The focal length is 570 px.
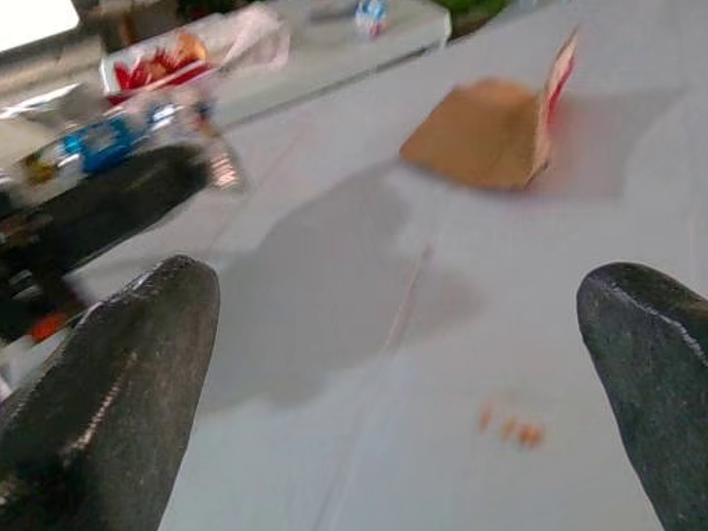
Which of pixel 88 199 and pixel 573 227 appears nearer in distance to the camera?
pixel 88 199

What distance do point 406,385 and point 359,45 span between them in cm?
109.6

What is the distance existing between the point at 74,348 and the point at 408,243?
0.702ft

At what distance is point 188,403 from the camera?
0.087 metres

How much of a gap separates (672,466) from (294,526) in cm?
13.3

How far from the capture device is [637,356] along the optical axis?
8.4 cm

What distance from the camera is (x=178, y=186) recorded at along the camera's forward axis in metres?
0.233

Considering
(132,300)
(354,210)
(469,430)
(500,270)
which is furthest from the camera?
(354,210)

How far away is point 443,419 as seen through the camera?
0.200 meters

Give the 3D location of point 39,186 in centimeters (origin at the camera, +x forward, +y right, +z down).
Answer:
(21.3, -12.0, -3.0)

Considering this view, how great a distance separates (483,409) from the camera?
19.9cm

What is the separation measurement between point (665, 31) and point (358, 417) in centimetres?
37.0

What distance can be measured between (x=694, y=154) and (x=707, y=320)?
257 millimetres

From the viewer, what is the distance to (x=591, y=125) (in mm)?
322

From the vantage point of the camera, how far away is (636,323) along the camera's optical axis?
8.4 centimetres

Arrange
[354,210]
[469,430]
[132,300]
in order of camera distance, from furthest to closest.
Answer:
[354,210], [469,430], [132,300]

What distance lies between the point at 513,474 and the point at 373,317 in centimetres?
8.7

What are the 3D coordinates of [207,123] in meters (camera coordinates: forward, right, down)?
(0.258, -0.067, -0.066)

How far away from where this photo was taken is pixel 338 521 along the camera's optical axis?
0.587 feet

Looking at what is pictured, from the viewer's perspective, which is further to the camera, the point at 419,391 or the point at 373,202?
the point at 373,202

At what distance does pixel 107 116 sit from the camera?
22.8 centimetres

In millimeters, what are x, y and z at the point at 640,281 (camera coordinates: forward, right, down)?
(89, 45, 2)
